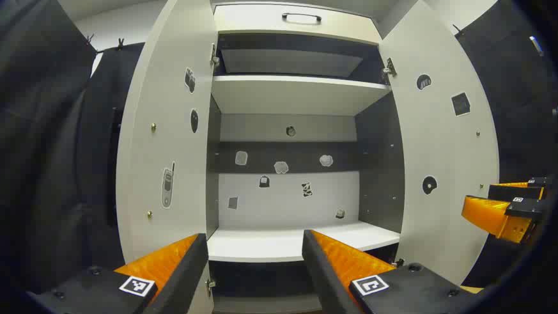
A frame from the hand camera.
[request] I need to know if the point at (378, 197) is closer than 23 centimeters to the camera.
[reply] no
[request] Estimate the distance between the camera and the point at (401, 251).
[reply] Estimated at 40.5 centimeters.
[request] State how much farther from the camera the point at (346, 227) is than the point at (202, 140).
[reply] 23.8 centimeters behind.
